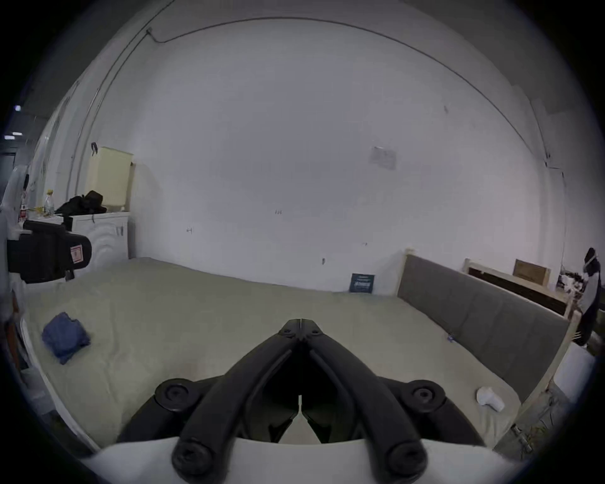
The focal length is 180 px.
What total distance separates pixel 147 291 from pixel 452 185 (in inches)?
89.92

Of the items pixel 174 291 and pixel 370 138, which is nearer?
pixel 174 291

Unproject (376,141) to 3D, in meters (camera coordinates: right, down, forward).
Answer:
(0.537, -0.731, 1.103)

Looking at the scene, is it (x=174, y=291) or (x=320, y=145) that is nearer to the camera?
(x=174, y=291)

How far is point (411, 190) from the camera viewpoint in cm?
115.8

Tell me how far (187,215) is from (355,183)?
1201 millimetres

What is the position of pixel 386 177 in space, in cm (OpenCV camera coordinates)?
(60.0, -46.1, 113.9)

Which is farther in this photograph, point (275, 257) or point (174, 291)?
point (275, 257)

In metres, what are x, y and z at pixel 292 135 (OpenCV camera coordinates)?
(-0.066, -0.725, 1.079)

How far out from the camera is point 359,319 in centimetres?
78.1

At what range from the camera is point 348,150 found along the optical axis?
1.106 metres

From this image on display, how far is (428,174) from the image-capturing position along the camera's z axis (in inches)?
45.13

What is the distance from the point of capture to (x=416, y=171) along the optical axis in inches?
44.91

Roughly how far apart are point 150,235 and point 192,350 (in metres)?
1.193

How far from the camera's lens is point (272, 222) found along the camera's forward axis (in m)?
1.146

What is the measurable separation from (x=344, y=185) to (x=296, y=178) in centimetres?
32.3

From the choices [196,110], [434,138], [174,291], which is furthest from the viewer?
[434,138]

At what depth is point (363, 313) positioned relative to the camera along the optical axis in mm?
845

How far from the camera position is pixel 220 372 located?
14.68 inches

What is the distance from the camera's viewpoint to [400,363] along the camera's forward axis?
1.525ft

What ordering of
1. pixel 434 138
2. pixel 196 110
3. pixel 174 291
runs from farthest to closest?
pixel 434 138 > pixel 196 110 > pixel 174 291

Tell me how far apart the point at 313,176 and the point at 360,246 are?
56.7cm

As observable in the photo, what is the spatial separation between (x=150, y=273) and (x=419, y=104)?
8.067ft
